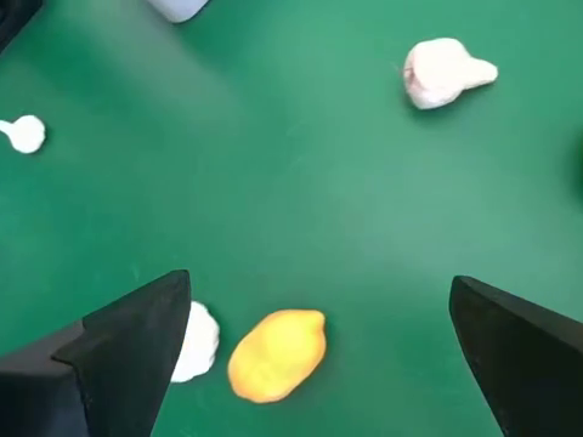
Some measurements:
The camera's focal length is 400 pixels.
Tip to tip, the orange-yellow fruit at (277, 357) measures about seventy-seven millimetres.
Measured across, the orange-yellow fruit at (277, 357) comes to forty-six millimetres.
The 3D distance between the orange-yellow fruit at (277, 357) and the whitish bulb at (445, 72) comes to two hundred seventeen millimetres.
